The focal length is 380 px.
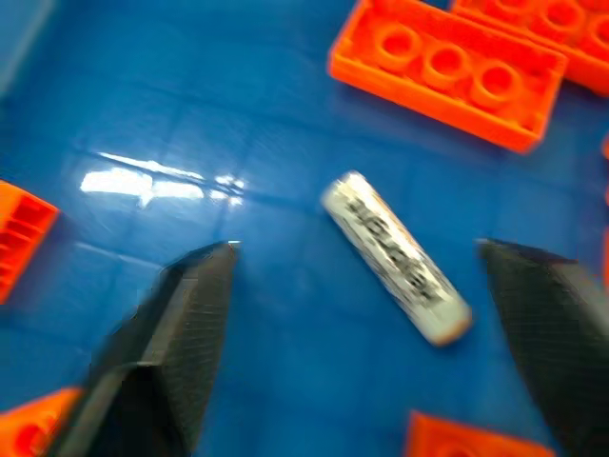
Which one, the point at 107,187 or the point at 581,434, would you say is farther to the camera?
the point at 107,187

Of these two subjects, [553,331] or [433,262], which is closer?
[553,331]

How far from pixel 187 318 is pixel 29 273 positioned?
0.226 ft

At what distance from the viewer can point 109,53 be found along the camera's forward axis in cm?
12.8

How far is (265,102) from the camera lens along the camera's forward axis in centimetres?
12.4

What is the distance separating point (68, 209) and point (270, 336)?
7.2 centimetres

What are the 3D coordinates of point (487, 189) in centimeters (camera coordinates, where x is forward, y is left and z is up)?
(11.5, -5.8, 1.2)

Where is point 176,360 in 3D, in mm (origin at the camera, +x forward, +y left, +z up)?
(65, 21, -23)

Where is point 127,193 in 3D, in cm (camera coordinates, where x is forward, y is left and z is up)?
(11.5, 5.3, 1.1)

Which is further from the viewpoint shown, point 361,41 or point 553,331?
point 361,41

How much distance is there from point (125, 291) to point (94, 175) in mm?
38

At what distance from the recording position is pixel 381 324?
10.6 cm

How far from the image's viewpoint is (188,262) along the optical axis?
7.9 centimetres

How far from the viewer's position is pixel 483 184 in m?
0.116

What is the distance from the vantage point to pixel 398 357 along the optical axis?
10.3 cm

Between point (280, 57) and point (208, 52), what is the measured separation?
0.081 feet

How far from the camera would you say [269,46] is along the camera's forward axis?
0.129 metres

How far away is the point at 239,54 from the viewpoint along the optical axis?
0.128 m

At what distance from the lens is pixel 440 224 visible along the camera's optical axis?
0.113 m

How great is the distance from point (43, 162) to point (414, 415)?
0.435ft

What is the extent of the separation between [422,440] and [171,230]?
87 mm
